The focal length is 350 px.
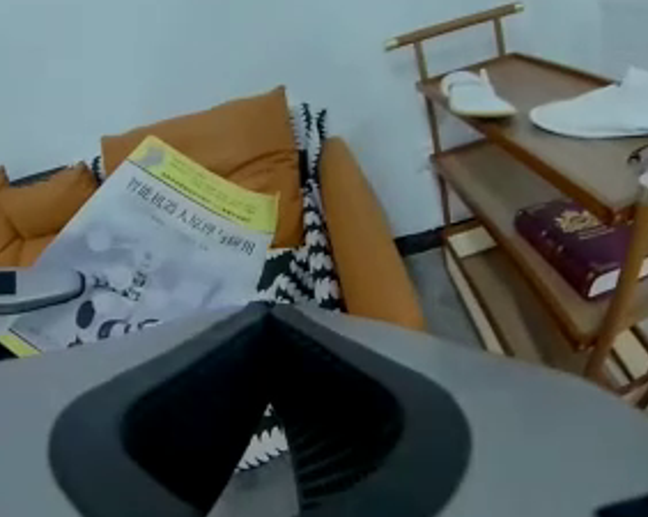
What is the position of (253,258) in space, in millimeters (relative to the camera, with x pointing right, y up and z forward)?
(-72, -2, 363)

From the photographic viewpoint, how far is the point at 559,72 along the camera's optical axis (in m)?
0.629

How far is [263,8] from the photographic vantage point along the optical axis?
0.714 m

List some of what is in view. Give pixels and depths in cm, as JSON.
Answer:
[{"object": "book", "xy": [141, 242], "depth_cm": 30.9}]

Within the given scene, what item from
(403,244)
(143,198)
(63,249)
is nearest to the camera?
(63,249)

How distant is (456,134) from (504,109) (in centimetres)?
45.2

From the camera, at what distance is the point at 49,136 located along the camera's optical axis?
83.3 centimetres

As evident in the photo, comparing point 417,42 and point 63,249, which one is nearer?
point 63,249

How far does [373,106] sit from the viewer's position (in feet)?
3.071

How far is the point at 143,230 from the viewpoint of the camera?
1.032 feet

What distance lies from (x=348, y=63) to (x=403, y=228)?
60.3 centimetres

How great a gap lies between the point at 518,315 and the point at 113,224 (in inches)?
34.71

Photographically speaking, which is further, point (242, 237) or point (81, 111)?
point (81, 111)

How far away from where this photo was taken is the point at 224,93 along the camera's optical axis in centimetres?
84.1

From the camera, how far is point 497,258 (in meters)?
0.995

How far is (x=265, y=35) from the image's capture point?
2.498 feet

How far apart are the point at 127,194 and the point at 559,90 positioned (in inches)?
29.66

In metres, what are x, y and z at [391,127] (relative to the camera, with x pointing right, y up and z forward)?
(0.211, 0.378, 0.984)
